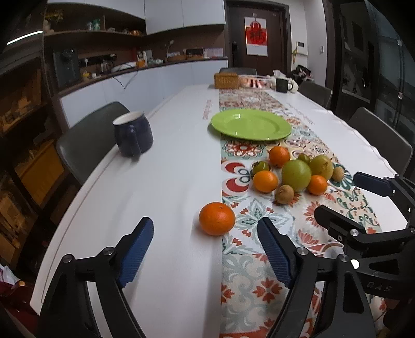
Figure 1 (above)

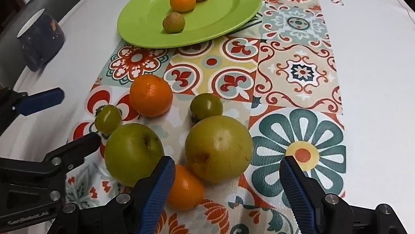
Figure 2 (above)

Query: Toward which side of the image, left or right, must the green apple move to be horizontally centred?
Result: Right
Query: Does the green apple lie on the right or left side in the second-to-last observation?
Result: Right
